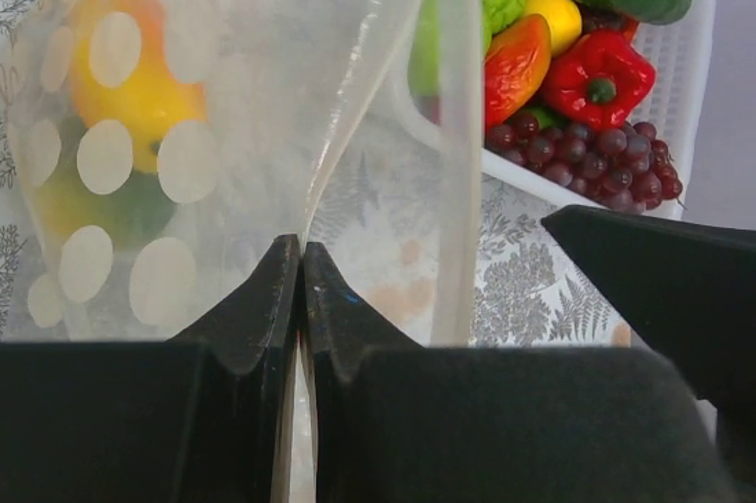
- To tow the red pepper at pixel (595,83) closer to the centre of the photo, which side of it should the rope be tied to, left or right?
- left
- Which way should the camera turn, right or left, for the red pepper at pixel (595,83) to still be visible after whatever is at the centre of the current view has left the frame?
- right
